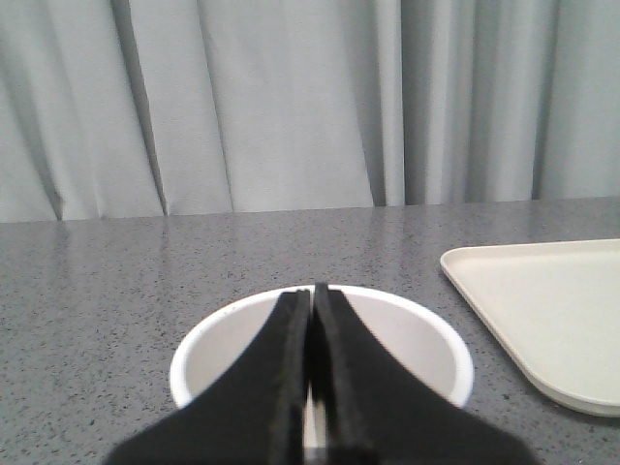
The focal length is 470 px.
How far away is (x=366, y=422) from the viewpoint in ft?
0.204

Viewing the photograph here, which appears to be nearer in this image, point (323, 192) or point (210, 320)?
point (210, 320)

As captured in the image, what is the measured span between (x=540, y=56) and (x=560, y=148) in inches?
5.33

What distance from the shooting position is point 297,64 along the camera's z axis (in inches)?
23.24

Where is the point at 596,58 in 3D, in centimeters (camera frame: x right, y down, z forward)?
(36.5, -19.5, 61.3)

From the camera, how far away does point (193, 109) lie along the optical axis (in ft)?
1.933

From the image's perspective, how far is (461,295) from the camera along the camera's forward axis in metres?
0.379

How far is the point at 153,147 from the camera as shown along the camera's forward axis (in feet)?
2.002

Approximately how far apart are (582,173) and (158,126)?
1.856ft

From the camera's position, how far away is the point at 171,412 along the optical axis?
0.260 meters

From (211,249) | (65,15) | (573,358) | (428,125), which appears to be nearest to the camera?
(573,358)

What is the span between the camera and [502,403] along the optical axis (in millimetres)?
257

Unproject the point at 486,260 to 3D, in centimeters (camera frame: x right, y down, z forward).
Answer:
(16.1, 4.5, 43.8)

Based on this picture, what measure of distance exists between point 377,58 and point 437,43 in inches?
3.06

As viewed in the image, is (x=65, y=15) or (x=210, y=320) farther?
(x=65, y=15)

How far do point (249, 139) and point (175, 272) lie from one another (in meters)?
0.233

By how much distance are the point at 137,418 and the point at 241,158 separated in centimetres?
41.5

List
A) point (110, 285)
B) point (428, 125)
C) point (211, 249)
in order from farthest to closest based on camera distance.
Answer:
point (428, 125)
point (211, 249)
point (110, 285)

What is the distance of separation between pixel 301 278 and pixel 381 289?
0.240ft

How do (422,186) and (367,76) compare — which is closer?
(367,76)

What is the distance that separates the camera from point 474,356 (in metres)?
0.300

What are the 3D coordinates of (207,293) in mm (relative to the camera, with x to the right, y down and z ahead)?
(-88, 70, 405)

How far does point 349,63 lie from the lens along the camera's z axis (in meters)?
0.601
